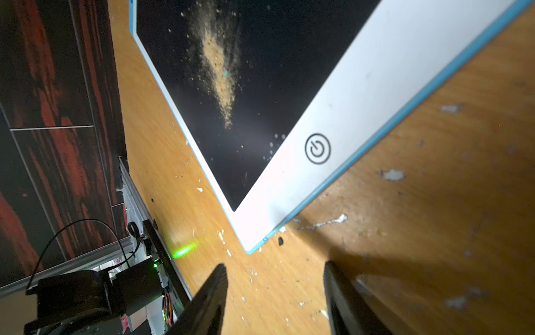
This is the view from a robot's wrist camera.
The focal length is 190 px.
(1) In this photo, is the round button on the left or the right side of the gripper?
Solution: right
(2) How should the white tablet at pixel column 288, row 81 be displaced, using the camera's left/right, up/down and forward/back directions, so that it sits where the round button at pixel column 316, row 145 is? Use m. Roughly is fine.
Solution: right: 0.01 meters, down: 0.03 meters and back: 0.00 meters
